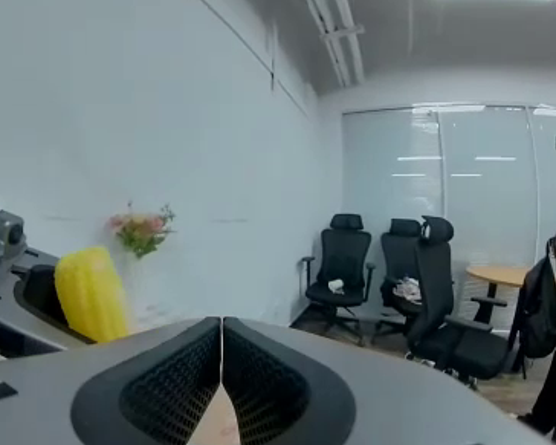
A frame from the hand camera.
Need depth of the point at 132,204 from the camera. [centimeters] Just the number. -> 61.0
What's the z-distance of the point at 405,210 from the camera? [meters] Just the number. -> 2.127
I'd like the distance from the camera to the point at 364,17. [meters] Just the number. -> 1.838
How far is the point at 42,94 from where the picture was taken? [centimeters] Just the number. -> 32.5
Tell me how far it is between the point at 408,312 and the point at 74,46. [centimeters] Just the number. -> 238.1
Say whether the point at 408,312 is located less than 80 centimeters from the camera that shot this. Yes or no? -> no
